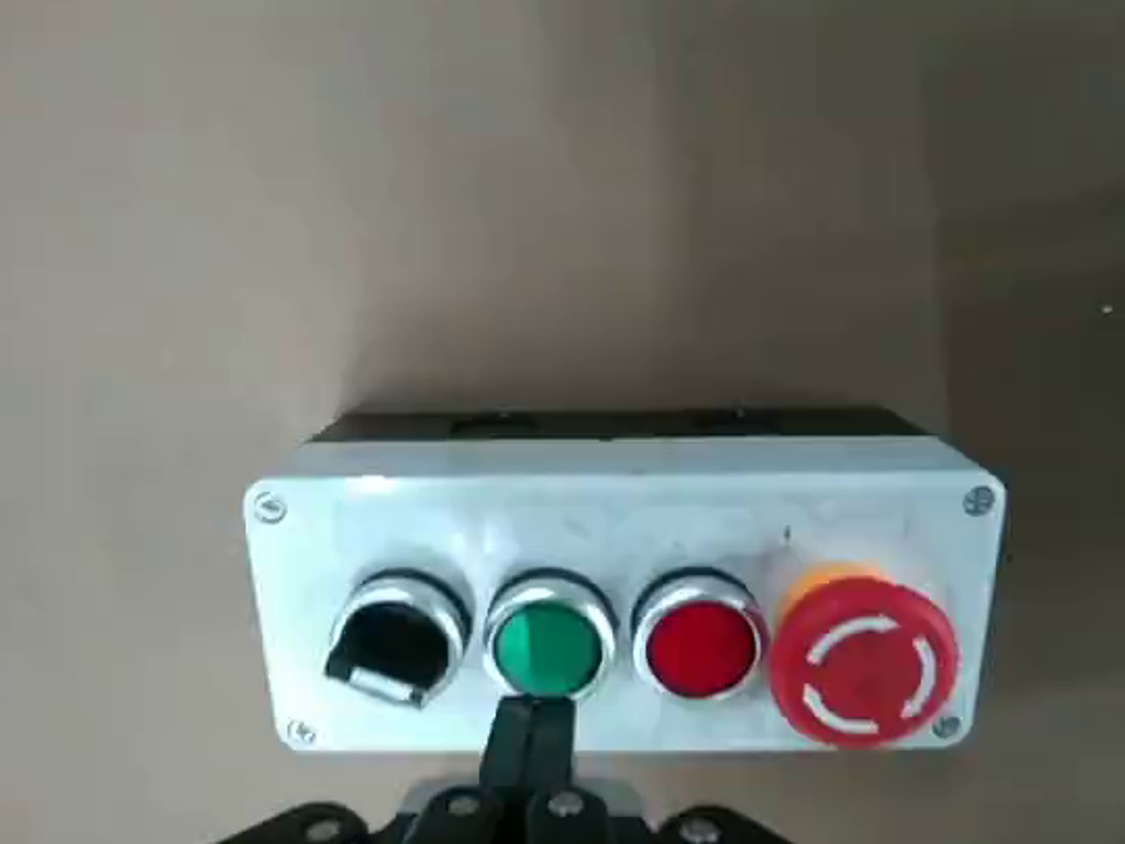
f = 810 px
Suppose the green button near [548, 653] was accidentally set down in the emergency-stop button near [863, 659]'s spot. To return it, should it go left or right in this view? Answer: left
Suppose I flip the picture like a mirror. Where does the green button near [548, 653] land relative to the emergency-stop button near [863, 659]: left or right? Answer: right
